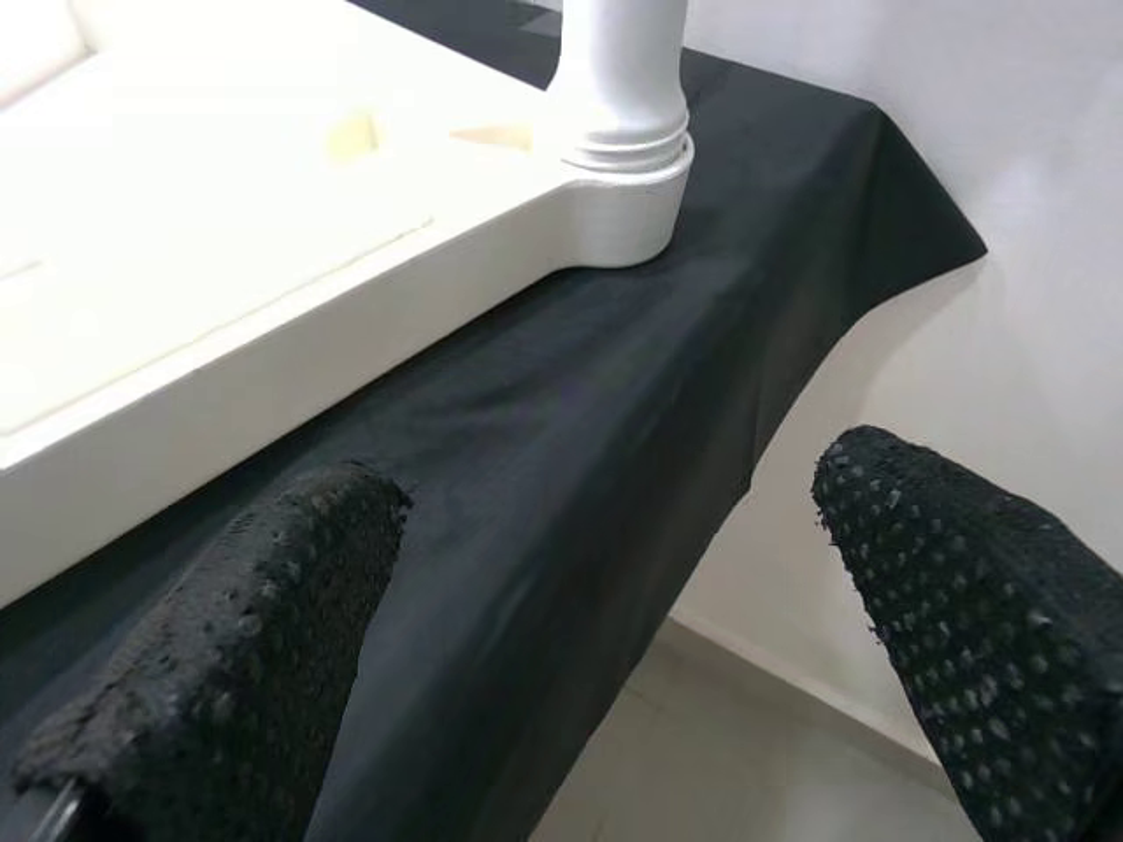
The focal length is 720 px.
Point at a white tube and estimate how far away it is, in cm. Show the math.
Pixel: (618, 118)
Edges: (551, 85), (679, 85)
Size in the image = 679 - 551 = 128 px
True size ≈ 4.9 cm
Distance = focal length * true size / size in the image = 720 * 4.9 / 128 = 27.6 cm
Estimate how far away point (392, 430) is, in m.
0.230
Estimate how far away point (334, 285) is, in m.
0.228
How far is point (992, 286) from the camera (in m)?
0.427
